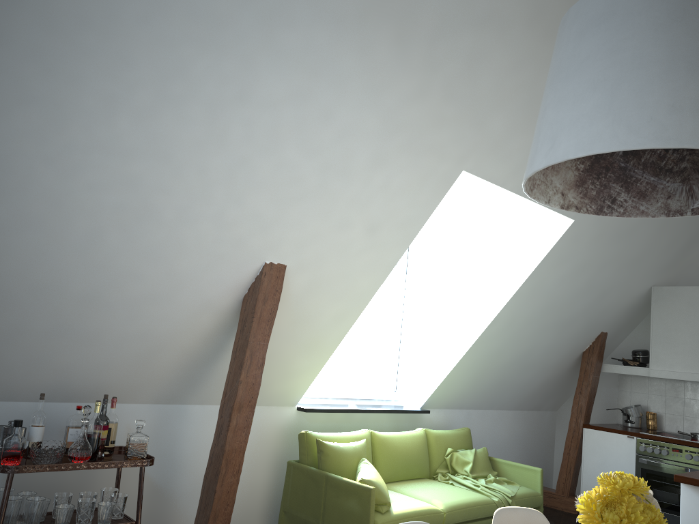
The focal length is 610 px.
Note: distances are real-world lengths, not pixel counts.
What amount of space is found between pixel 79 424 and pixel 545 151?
2.80m

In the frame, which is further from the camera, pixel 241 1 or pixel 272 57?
pixel 272 57

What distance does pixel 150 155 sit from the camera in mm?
2745

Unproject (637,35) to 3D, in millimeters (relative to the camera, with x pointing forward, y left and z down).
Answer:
(1529, -727, -572)

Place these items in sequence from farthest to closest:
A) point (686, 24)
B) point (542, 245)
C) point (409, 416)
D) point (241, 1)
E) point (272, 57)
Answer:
point (409, 416)
point (542, 245)
point (272, 57)
point (241, 1)
point (686, 24)

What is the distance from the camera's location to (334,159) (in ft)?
10.6

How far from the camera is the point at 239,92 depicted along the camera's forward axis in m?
2.75

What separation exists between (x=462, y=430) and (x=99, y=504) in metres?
3.31

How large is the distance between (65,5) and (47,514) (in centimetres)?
252

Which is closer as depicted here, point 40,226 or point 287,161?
point 40,226

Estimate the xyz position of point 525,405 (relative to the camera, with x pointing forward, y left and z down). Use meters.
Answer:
(6.60, -1.92, 1.57)

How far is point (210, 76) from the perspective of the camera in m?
2.64

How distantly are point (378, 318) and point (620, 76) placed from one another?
2619cm

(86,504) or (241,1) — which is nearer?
(241,1)

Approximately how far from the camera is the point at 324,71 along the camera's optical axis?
288 cm

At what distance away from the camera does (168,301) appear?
131 inches

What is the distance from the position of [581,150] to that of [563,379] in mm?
5612

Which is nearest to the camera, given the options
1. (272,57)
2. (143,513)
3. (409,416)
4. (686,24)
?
(686,24)

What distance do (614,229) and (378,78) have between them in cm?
298

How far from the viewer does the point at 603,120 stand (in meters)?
1.51

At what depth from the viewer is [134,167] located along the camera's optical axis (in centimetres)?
275

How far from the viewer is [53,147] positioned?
2524 millimetres

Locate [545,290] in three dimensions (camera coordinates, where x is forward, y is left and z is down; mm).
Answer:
(5195, -1678, 243)
